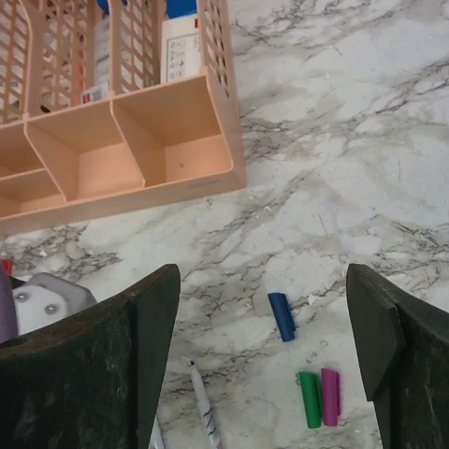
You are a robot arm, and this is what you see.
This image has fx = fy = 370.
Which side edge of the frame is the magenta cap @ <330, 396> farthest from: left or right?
Left
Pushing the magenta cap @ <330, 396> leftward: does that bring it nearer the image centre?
Yes
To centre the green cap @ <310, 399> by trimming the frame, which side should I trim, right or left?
Left
